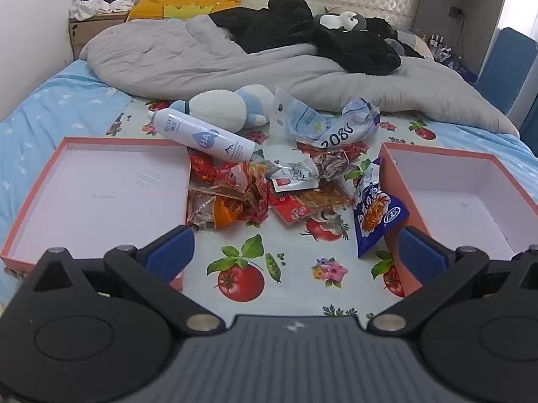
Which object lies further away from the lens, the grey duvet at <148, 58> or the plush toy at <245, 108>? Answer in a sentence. Looking at the grey duvet at <148, 58> and the plush toy at <245, 108>, the one further back is the grey duvet.
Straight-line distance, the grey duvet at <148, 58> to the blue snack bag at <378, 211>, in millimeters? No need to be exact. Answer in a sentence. Between the grey duvet at <148, 58> and the blue snack bag at <378, 211>, the distance is 885 millimeters.
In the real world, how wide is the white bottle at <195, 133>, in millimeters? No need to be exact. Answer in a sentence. The span of the white bottle at <195, 133> from edge to edge is 57 millimeters.
